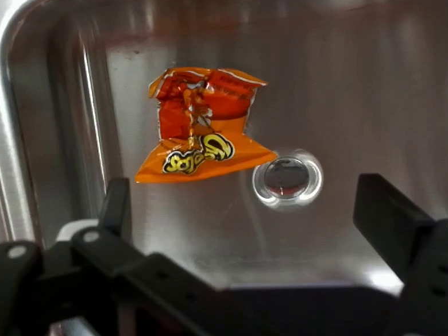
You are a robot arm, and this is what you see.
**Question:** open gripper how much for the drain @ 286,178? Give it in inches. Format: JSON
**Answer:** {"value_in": 2.6}

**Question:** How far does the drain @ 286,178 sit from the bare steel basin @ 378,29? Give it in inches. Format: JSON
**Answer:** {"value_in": 6.0}

